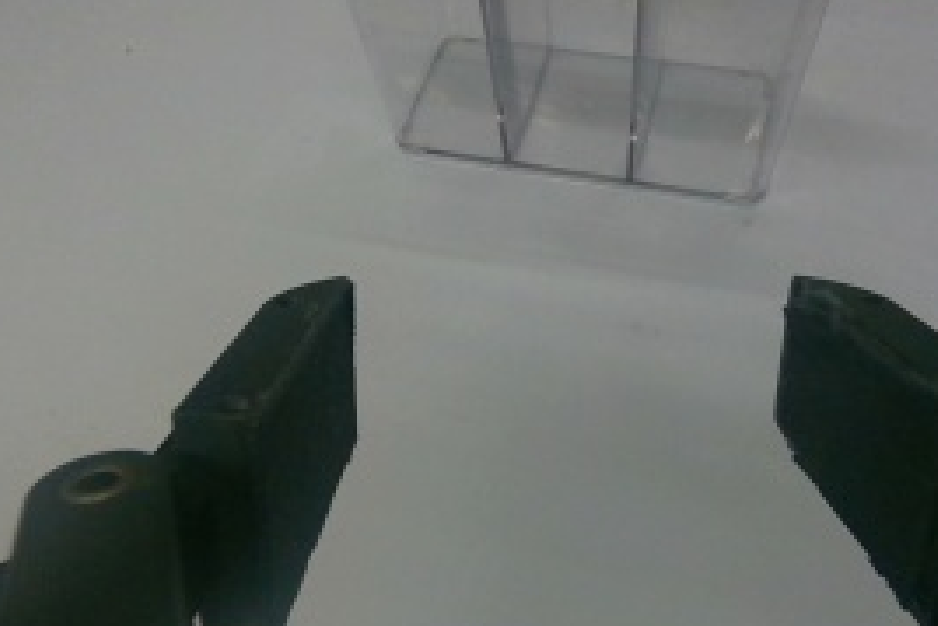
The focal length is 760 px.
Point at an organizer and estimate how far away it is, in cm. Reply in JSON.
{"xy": [589, 5], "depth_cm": 18.9}
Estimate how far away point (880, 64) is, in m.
0.27
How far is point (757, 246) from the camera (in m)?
0.24
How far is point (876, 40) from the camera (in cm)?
27.3
